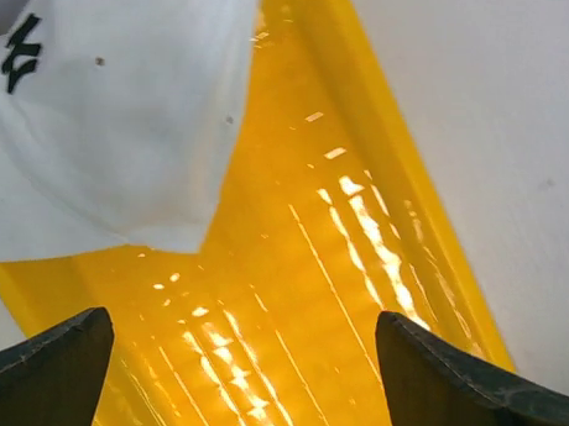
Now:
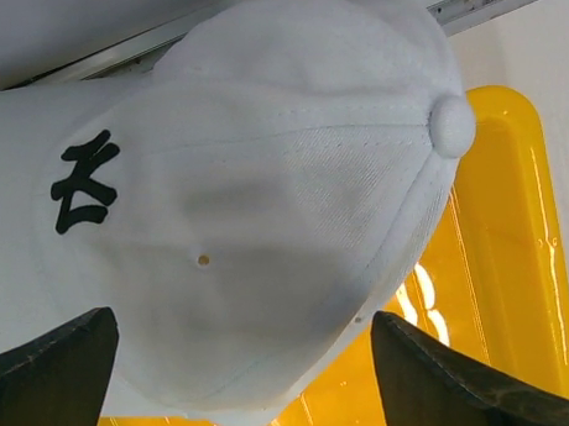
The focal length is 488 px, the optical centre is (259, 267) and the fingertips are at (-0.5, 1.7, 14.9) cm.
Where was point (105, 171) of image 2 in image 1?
[32, 34]
